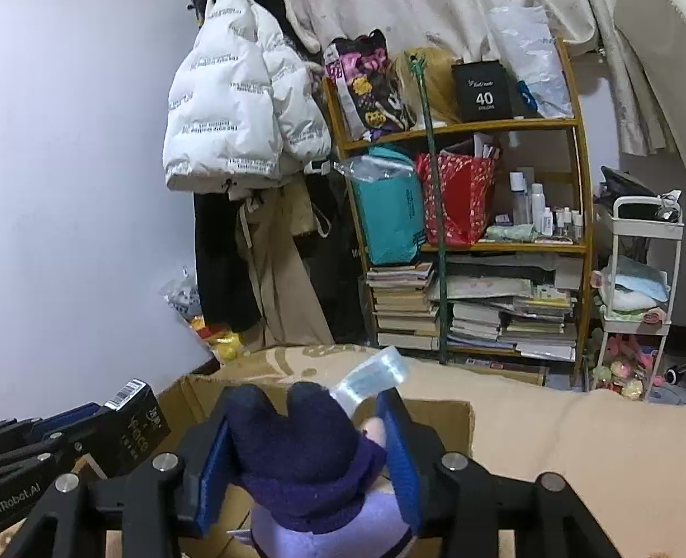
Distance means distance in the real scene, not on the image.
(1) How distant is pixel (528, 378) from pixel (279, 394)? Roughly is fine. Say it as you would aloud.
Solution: ninety-three centimetres
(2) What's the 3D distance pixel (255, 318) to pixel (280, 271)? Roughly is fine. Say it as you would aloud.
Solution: seventeen centimetres
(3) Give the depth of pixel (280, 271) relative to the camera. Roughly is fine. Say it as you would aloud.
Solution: one hundred ten centimetres
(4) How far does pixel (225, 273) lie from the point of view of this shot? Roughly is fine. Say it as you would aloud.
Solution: one hundred two centimetres
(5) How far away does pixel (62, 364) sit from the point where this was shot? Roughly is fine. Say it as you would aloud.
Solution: eighty-three centimetres
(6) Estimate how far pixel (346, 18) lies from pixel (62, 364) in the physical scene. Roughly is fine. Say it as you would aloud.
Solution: one hundred fifty-three centimetres
